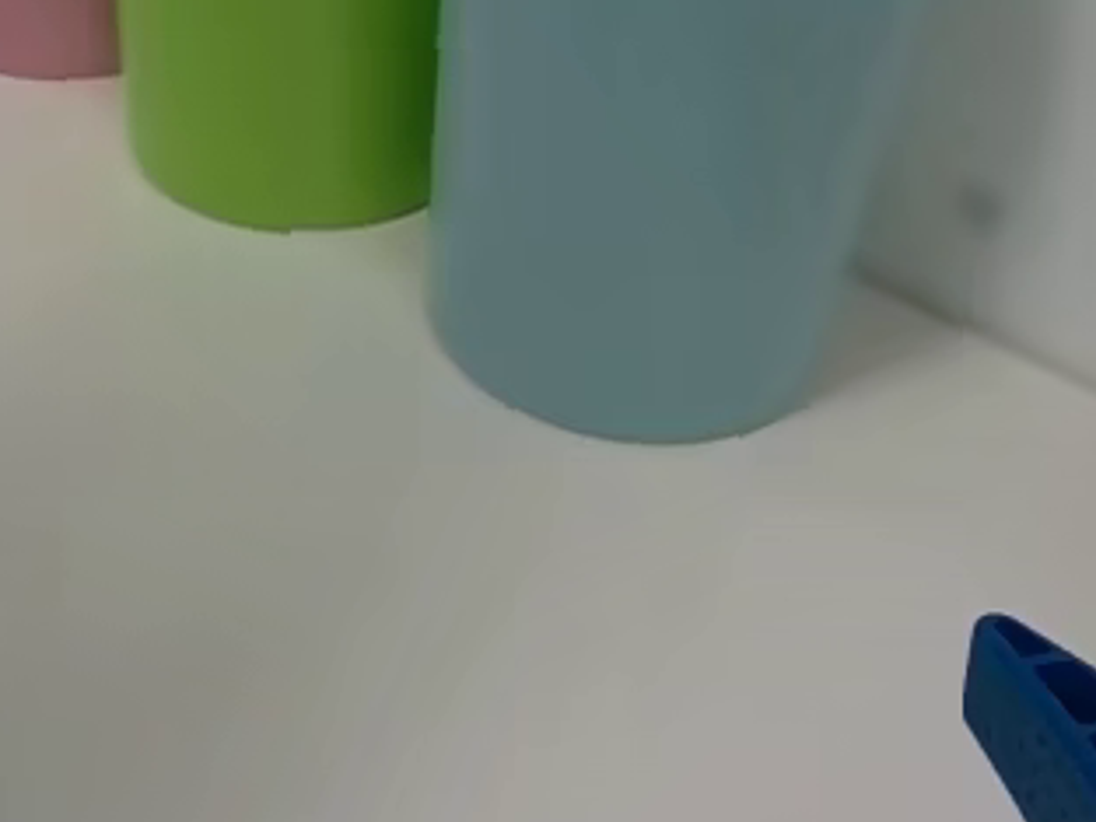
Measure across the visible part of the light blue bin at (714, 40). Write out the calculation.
Real span ≈ 14.1 cm
Edge pixels: (441, 32), (903, 47)
Apparent span = √((903 − 441)² + (47 − 32)²) = 462 px
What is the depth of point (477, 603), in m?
0.401
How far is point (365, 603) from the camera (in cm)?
39.8
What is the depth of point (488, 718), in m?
0.369
